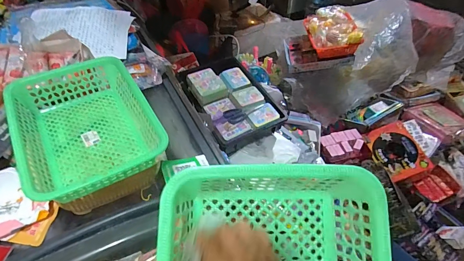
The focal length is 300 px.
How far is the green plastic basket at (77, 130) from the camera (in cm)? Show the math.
Edge pixels: (17, 171), (165, 130)
Actual span ~ 29.9 cm
Span in the image = sqrt((165 - 17)**2 + (171 - 130)**2) = 154 px
Distance = focal length * actual span / span in the image = 300 * 29.9 / 154 = 58.2 cm
